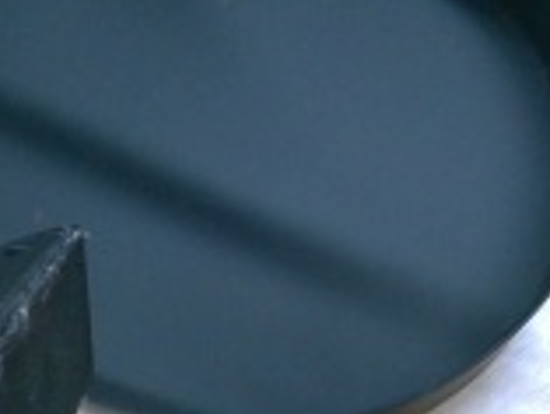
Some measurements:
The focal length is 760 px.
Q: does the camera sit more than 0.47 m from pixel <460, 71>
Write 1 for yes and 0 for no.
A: 0
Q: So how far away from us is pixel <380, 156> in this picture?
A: 0.187 m
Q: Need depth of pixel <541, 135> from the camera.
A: 0.187 m
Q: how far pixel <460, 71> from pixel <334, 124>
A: 0.035 m
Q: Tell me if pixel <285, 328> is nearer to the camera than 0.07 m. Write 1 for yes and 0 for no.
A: 0
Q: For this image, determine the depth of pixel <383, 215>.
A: 0.180 m
